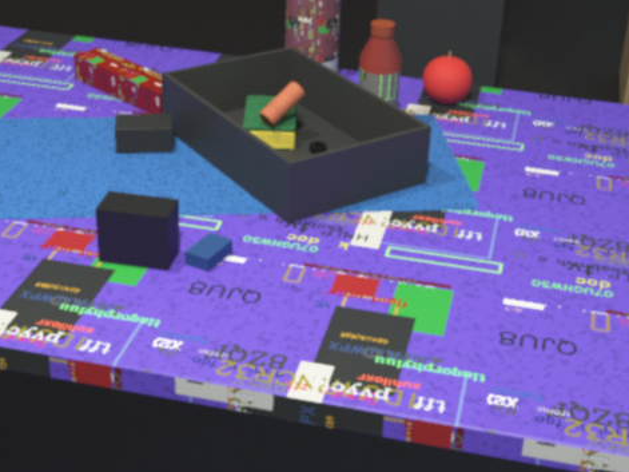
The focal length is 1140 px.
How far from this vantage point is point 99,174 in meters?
1.373

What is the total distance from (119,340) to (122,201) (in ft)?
0.562

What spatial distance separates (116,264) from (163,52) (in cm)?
61.3

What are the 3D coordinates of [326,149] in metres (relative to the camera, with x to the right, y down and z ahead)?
(0.015, -0.109, 1.441)

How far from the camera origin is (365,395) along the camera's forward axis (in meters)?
1.023

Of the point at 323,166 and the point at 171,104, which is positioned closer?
the point at 323,166

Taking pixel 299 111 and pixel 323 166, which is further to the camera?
pixel 299 111

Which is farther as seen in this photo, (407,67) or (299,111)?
(407,67)

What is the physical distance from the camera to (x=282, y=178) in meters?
1.270

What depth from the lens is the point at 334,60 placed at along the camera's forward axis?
1.625 m

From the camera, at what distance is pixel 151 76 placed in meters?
1.546

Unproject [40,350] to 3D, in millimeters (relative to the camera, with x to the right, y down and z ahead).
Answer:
(-253, 106, 1063)

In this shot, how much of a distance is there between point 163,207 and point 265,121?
29.0cm

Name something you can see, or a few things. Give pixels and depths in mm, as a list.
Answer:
- block (143, 133): 1412 mm
- cylinder (282, 104): 1419 mm
- box (120, 79): 1549 mm

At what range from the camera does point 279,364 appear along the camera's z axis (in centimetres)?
105.8

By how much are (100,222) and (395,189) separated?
1.208 feet

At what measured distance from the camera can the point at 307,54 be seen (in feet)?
5.250

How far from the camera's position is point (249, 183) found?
1339 mm
